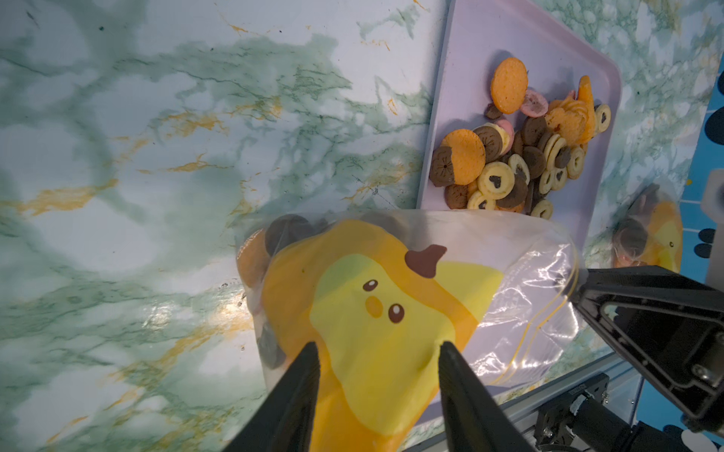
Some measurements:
The distance separating the ziploc bag at (378, 284) from the fingertips is 26mm.
The horizontal and vertical correction to target the lilac tray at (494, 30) is 105mm to the right and 121mm up.
Ignoring sideways offset, the lilac tray is ahead of the fingertips along the tool axis by 203mm.
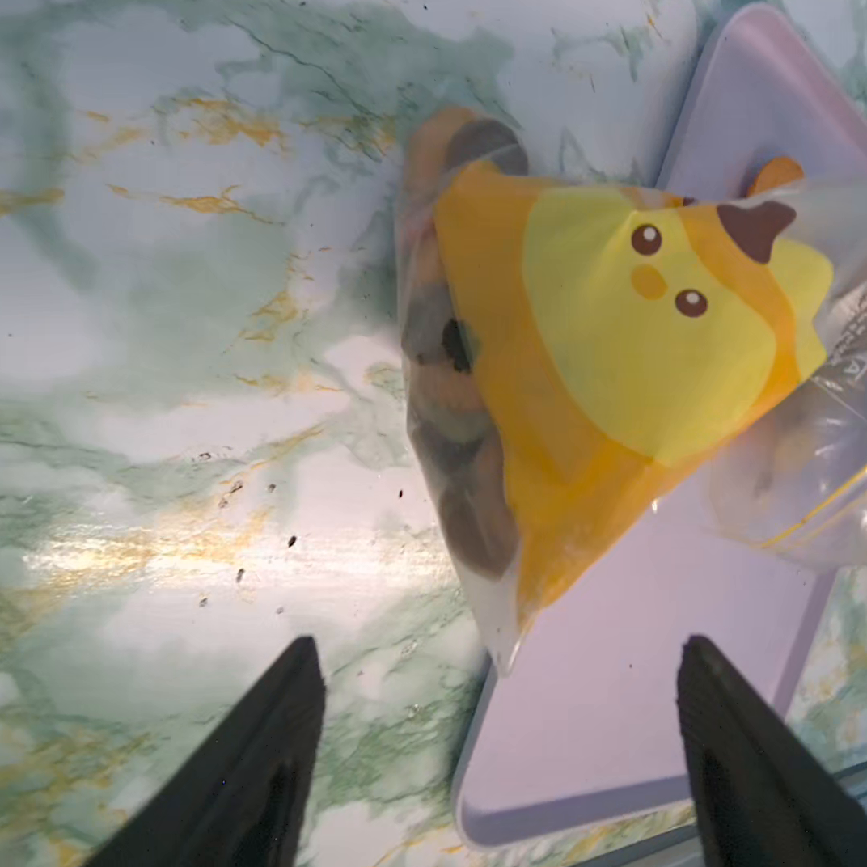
The distance separating the lilac tray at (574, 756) from the fingertips is 251mm.
The horizontal and vertical correction to target the ziploc bag at (612, 318) is 29mm to the right and 39mm up.
Ignoring sideways offset, the ziploc bag at (612, 318) is ahead of the fingertips along the tool axis by 55mm.
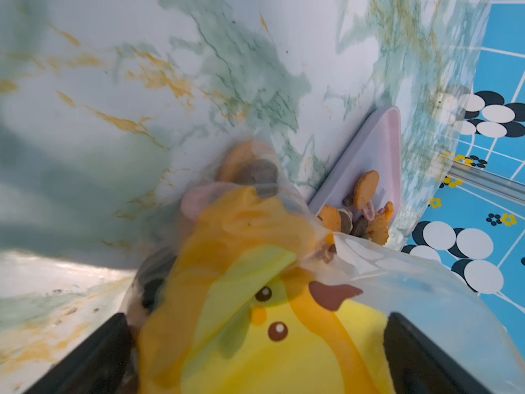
The distance separating the lilac tray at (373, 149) from the fingertips is 246mm.
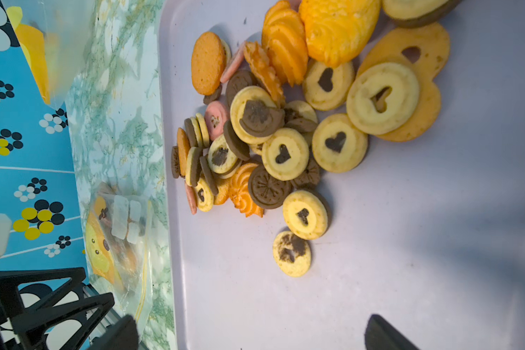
The distance separating the tray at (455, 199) from the fingertips is 109mm.
